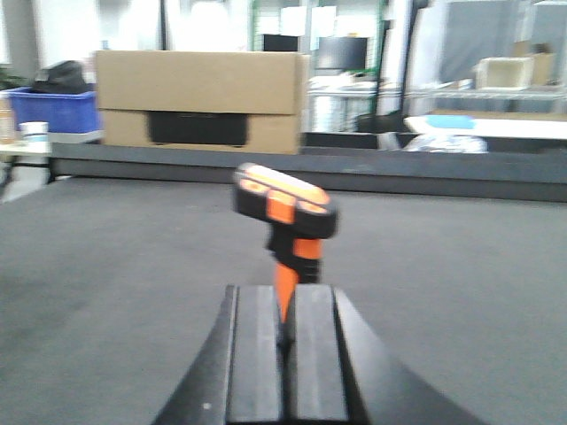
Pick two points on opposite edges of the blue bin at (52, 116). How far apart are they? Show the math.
Physical size ≈ 15.7 cm
Edges: (51, 132), (54, 94)
Size in pixels = √((54 - 51)² + (132 - 94)²) = 38 px
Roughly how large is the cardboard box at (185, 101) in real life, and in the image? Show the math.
Physical size ≈ 48.5 cm
Edges: (99, 101), (304, 103)
Size in pixels = √((304 - 99)² + (103 - 101)²) = 205 px
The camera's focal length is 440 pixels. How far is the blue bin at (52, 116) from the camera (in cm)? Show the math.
Distance from the camera = focal length · physical size / size in pixels = 440 · 15.7 / 38 = 181.8 cm
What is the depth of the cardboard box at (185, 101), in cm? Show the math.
Distance from the camera = focal length · physical size / size in pixels = 440 · 48.5 / 205 = 104.1 cm
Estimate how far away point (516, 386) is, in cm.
40.6
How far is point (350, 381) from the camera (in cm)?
7.9
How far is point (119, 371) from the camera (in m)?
0.420
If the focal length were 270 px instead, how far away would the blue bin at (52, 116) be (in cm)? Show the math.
Distance from the camera = focal length · physical size / size in pixels = 270 · 15.7 / 38 = 111.6 cm
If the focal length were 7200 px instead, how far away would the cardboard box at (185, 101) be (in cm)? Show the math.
Distance from the camera = focal length · physical size / size in pixels = 7200 · 48.5 / 205 = 1703.4 cm
